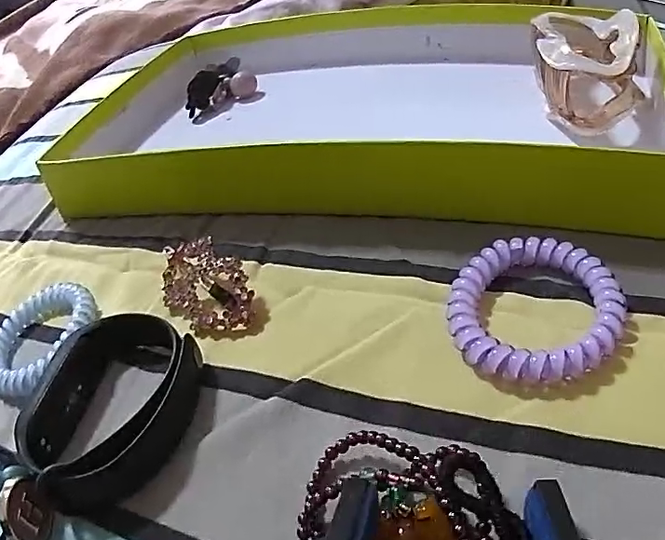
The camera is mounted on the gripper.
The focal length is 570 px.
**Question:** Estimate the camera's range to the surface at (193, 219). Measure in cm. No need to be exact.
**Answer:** 23 cm

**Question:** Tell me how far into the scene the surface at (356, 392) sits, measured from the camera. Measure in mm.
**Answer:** 151 mm

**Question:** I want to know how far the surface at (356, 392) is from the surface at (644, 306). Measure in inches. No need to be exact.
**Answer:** 3 in

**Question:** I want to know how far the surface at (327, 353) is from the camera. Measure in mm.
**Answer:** 163 mm

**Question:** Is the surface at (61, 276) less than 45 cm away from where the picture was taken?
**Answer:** Yes

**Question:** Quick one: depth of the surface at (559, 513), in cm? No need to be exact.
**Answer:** 9 cm

